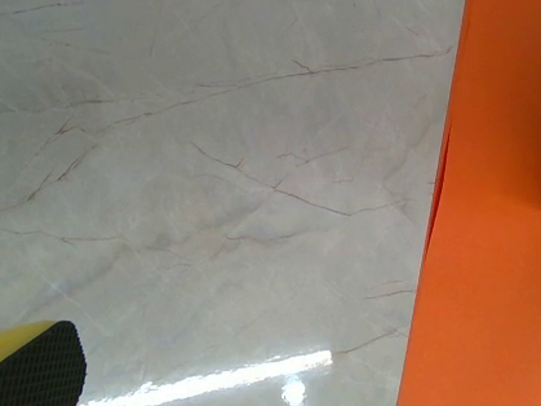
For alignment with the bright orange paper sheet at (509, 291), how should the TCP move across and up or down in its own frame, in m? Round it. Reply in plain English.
It's 0.08 m right and 0.07 m down.
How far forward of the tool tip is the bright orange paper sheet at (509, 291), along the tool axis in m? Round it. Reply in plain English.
0.10 m from the fingertips.
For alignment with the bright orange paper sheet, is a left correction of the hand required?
No
